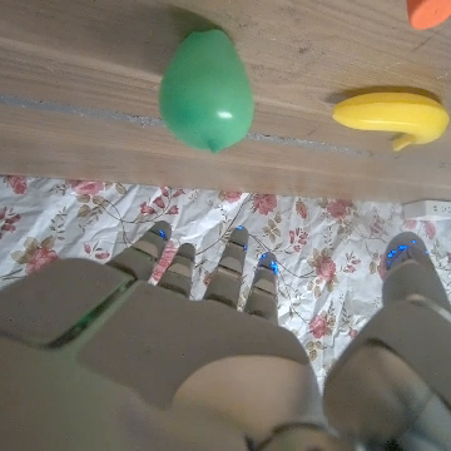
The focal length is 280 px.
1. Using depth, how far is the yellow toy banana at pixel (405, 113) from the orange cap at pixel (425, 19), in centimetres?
12 centimetres.
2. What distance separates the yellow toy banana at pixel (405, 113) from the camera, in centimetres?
29 centimetres.
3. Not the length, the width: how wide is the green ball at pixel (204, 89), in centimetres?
6 centimetres.
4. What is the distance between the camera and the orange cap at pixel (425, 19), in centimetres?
17 centimetres.
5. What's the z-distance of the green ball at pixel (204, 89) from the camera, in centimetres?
19 centimetres.
